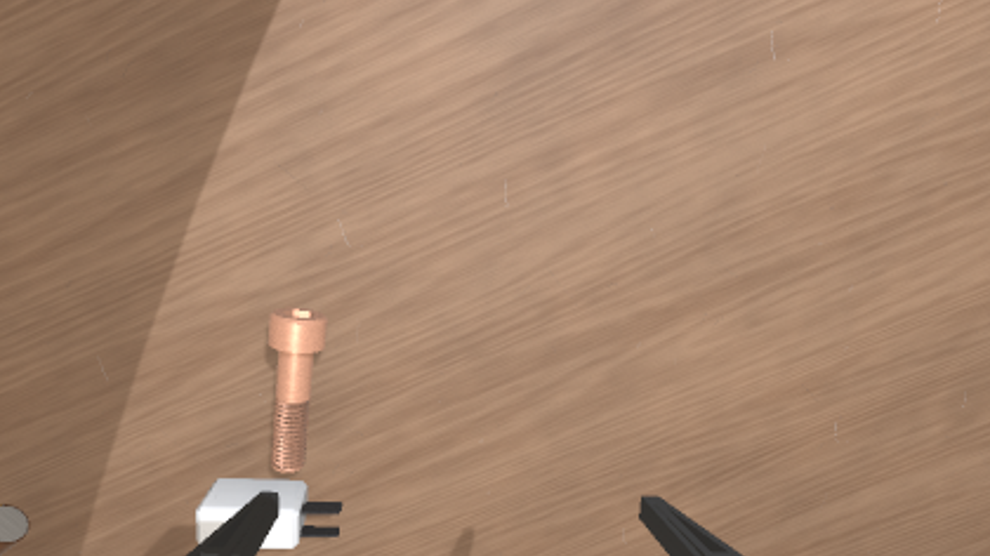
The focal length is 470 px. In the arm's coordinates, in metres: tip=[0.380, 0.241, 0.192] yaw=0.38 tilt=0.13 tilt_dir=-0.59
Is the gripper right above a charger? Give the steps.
Charger: at (291, 505)
Spot straight below the gripper: (429, 370)
Error right in the picture ≈ -0.066 m
Error up in the picture ≈ -0.059 m
Picture right, in the arm's axes = (cos(yaw), sin(yaw)) = (cos(0.38), sin(0.38)) = (0.929, 0.371)
Picture up, in the arm's axes = (-sin(yaw), cos(yaw)) = (-0.371, 0.929)
Move = error right * picture right + error up * picture up = -0.066 * (0.929, 0.371) + (-0.059) * (-0.371, 0.929) = (-0.039, -0.079) m
New position = tip + move = (0.380, 0.241) + (-0.039, -0.079) = (0.341, 0.162) m
Distance to move = sqrt((-0.039)^2 + (-0.079)^2) = 0.088 m
Lined up (within 0.02 m)? 0.088 >= 0.02, so no
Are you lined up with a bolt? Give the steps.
Bolt: at (293, 380)
Spot straight below the gripper: (429, 370)
Error right in the picture ≈ -0.062 m
Error up in the picture ≈ 0.003 m
Picture right, in the arm's axes = (cos(yaw), sin(yaw)) = (cos(0.38), sin(0.38)) = (0.929, 0.371)
Picture up, in the arm's axes = (-sin(yaw), cos(yaw)) = (-0.371, 0.929)
Move = error right * picture right + error up * picture up = -0.062 * (0.929, 0.371) + 0.003 * (-0.371, 0.929) = (-0.059, -0.020) m
New position = tip + move = (0.380, 0.241) + (-0.059, -0.020) = (0.321, 0.221) m
Distance to move = sqrt((-0.059)^2 + (-0.020)^2) = 0.062 m
Lined up (within 0.02 m)? 0.062 >= 0.02, so no
